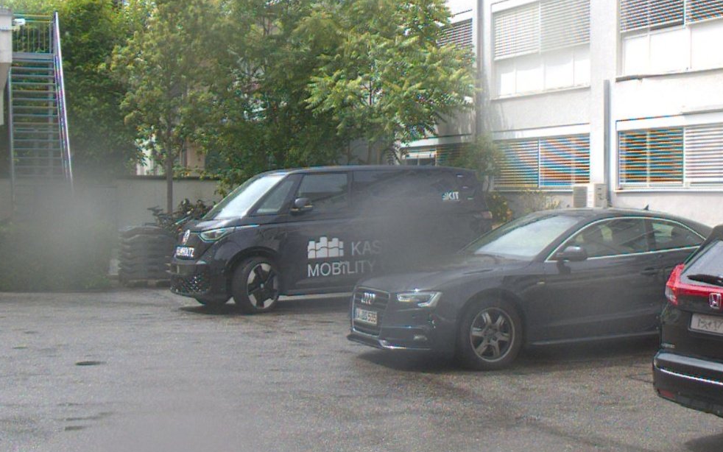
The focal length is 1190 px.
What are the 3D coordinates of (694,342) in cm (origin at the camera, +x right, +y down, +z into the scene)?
(195, 65, 695)

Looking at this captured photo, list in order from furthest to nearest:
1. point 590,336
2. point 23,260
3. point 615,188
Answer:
1. point 615,188
2. point 23,260
3. point 590,336

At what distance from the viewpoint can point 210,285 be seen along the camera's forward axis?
1566cm

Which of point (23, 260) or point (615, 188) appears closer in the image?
point (23, 260)

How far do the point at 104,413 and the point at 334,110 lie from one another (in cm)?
1868

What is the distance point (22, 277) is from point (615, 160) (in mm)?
12736

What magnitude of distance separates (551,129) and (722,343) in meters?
21.0

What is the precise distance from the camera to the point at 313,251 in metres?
16.1

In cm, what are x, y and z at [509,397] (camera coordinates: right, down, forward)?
(115, 127, 926)

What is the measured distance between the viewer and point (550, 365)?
10791 mm

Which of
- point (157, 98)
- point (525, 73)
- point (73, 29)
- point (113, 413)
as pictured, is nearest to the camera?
point (113, 413)

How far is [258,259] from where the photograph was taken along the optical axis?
15.8 m

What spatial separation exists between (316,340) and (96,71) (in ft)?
68.3

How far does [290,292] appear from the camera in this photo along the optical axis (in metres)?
16.0

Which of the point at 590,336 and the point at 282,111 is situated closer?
the point at 590,336

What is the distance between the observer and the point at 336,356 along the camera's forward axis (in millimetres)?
11566

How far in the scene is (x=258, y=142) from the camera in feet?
94.8

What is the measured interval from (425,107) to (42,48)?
10310 mm

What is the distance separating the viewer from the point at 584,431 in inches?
314

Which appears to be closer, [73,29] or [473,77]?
[473,77]

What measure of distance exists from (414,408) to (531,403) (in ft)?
3.12

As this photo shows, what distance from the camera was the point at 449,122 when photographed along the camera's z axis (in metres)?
32.0

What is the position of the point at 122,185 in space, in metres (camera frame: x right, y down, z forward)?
(-6.50, -1.05, 32.50)
